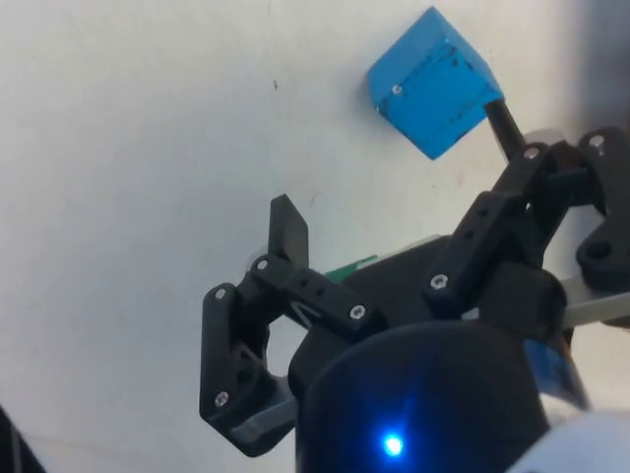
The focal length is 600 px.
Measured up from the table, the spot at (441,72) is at 0.053 meters.
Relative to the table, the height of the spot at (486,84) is 0.053 meters.
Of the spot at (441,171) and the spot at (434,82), the spot at (434,82) is higher.
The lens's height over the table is 0.341 meters.
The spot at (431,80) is 0.053 meters above the table.
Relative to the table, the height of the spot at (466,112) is 0.053 meters.
